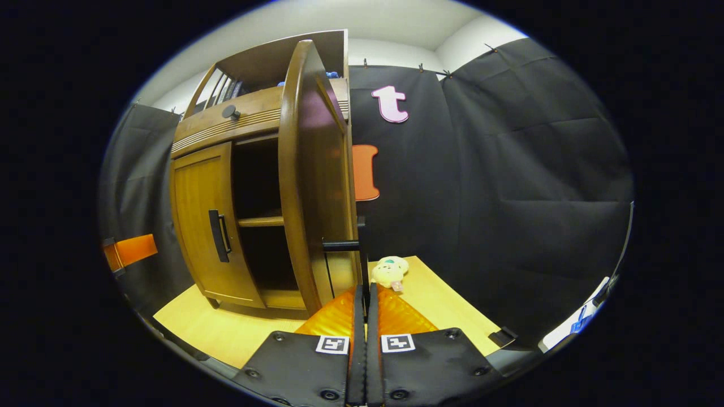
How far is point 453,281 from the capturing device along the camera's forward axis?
108.2cm

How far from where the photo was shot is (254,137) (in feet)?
1.152

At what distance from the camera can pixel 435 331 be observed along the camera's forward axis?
61 mm

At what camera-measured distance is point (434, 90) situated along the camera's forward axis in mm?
940

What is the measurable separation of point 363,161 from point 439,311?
3.001 ft

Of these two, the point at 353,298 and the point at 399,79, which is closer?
the point at 353,298

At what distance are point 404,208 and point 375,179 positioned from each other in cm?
25.7

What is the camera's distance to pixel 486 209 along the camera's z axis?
0.852 metres

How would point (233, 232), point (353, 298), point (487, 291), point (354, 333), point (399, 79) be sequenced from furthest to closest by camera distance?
point (399, 79)
point (487, 291)
point (233, 232)
point (353, 298)
point (354, 333)

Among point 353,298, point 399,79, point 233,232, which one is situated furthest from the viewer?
point 399,79

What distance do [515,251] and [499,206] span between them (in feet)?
0.947

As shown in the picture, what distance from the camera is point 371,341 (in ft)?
0.208

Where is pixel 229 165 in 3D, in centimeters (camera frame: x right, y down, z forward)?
(-33.0, -12.0, 34.6)

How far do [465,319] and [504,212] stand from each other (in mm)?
648

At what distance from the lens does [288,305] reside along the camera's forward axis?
17.62 inches

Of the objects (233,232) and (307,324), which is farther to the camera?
(233,232)

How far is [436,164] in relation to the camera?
1018mm

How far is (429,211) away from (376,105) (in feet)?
2.681

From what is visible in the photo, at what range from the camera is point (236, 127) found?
0.328m

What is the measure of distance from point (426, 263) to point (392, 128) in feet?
3.313

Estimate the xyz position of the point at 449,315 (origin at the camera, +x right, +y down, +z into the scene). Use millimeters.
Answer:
(284, 401, 446)

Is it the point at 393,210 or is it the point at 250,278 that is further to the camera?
the point at 393,210

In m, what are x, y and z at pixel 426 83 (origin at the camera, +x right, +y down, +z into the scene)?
(0.446, -0.996, 0.932)
